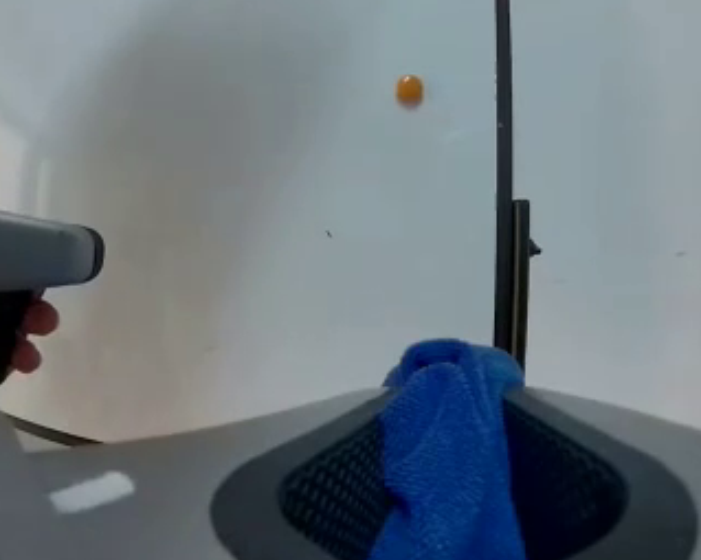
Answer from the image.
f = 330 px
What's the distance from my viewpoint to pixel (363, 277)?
roughly 369mm
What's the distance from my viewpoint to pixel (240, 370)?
roughly 389mm
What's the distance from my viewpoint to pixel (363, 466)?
roughly 89mm
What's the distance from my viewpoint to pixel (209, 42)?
roughly 339mm
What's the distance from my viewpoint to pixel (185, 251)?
roughly 372mm
